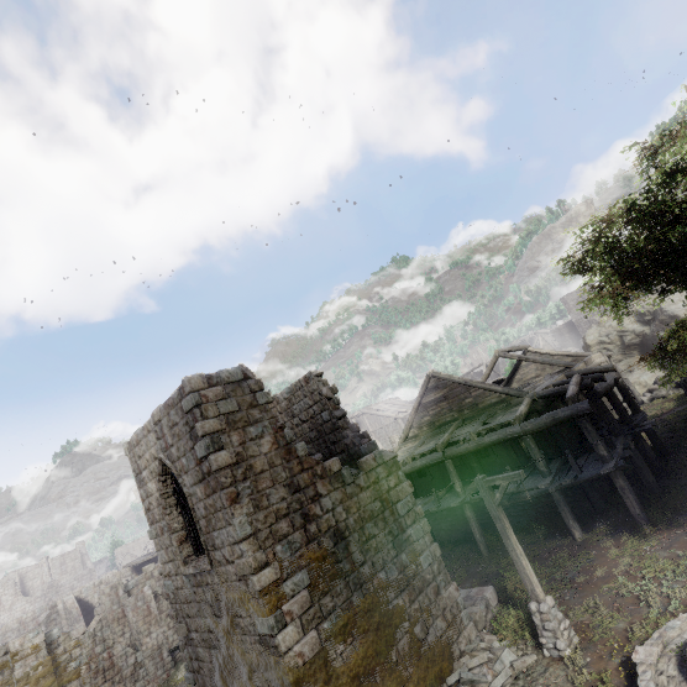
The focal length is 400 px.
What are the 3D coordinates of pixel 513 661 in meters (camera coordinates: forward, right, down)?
(10.48, 4.65, 8.75)

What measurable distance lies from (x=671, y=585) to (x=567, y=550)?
4626 mm

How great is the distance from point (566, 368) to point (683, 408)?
6.82 m

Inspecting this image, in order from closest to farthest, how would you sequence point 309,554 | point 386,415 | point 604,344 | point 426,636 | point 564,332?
1. point 309,554
2. point 426,636
3. point 604,344
4. point 386,415
5. point 564,332

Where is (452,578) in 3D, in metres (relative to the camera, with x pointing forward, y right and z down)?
(17.37, 4.92, 10.65)

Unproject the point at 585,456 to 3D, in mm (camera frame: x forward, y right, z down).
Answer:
(16544, 10395, 4942)

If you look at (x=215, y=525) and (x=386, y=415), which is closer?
(x=215, y=525)

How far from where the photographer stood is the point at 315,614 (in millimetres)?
9226

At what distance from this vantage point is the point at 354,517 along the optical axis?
36.5 ft

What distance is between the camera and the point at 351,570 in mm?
10314

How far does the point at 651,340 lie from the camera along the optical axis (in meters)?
32.7

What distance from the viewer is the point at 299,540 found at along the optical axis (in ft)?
32.2

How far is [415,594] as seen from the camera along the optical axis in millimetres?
11183

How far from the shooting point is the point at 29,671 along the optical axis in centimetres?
2012

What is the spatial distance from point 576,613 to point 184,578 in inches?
455

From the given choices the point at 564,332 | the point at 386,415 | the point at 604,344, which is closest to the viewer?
the point at 604,344

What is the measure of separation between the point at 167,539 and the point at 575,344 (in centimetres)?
7984

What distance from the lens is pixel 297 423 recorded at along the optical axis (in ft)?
52.9

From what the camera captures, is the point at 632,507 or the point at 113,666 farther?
the point at 113,666

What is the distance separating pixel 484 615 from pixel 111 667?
72.5 ft

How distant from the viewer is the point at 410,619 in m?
10.7

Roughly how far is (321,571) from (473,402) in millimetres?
13287
